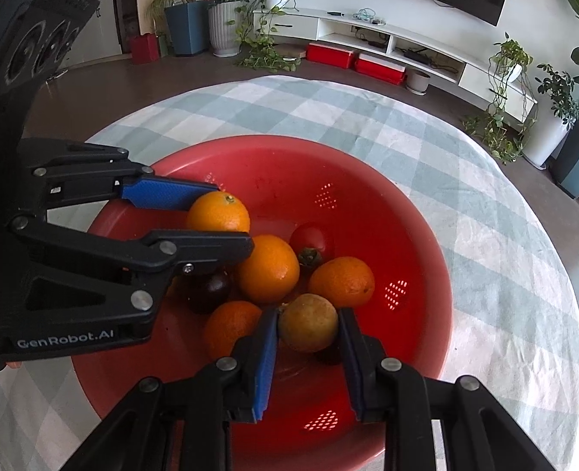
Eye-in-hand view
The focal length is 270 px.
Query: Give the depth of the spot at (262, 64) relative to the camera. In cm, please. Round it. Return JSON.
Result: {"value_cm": 159}
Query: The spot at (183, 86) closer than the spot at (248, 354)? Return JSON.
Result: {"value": false}
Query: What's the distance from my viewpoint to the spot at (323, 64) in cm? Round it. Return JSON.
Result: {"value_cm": 169}
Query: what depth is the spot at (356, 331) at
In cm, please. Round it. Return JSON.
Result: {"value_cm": 9}
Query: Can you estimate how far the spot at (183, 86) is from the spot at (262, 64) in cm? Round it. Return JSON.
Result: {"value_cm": 57}
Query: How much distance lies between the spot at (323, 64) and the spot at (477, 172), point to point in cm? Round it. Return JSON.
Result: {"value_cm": 187}
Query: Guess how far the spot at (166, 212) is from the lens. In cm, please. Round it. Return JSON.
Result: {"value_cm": 16}
